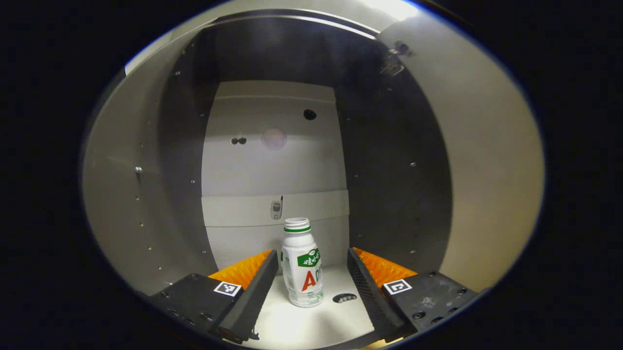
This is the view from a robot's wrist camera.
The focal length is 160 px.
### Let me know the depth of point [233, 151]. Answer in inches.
12.8 in

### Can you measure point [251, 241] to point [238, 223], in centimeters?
5.6 cm

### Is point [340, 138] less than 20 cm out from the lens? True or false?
false

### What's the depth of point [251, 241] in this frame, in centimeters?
30.9 cm

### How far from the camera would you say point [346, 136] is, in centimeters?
39.3 cm

